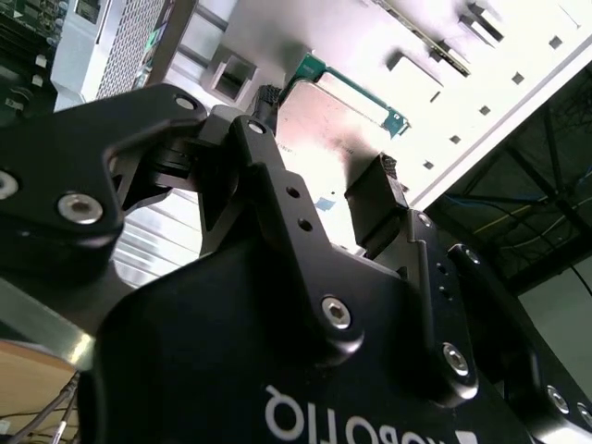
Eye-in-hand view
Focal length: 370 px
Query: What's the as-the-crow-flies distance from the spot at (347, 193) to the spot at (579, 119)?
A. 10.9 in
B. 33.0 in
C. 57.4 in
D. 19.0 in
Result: C.
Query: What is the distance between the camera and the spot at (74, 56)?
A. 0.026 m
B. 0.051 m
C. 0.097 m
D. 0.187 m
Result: D.
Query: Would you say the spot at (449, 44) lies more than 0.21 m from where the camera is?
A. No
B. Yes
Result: B.
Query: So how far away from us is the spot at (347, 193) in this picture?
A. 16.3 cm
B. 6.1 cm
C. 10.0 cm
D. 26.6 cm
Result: A.
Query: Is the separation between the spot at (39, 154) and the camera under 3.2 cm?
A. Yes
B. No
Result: B.
